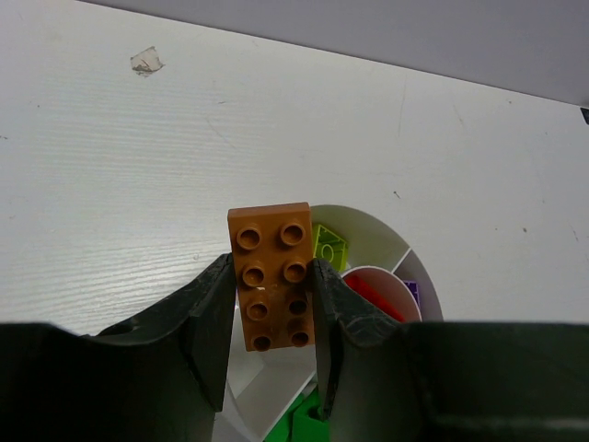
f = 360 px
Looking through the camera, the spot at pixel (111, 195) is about 10.3 in away.
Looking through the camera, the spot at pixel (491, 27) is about 15.9 in away.
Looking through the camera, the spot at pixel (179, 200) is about 11.1 in away.
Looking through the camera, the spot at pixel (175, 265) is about 10.5 in away.
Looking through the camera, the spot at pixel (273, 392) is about 7.7 in away.
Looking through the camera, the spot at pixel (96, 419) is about 1.9 in away.
